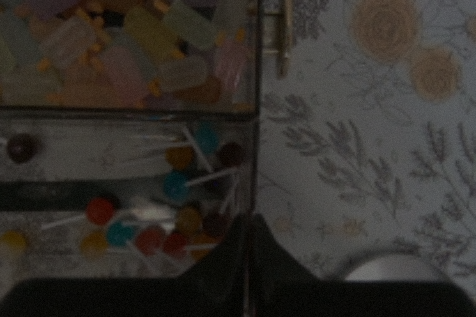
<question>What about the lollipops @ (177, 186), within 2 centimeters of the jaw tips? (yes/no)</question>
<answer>no</answer>
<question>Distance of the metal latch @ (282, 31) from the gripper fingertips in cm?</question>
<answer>9.7 centimeters</answer>
